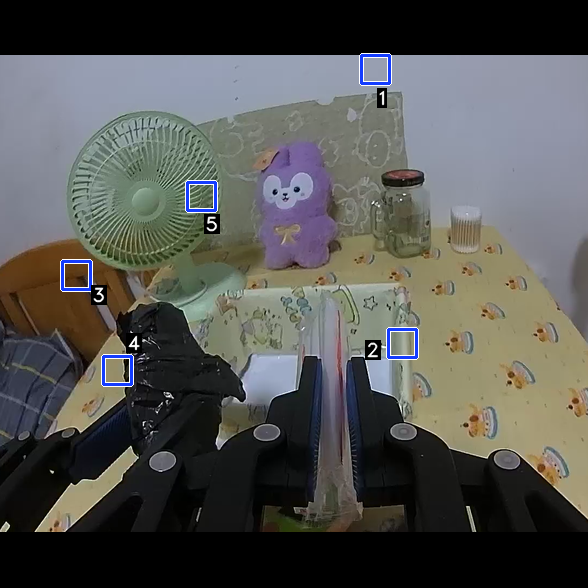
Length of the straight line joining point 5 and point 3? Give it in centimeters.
About 61.0 cm
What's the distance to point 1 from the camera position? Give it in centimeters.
About 48.8 cm
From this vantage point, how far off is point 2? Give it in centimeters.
About 24.9 cm
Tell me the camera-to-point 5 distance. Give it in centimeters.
About 42.6 cm
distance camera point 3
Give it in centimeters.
About 78.8 cm
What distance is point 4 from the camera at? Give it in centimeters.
About 44.8 cm
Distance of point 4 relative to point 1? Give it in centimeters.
About 66.1 cm
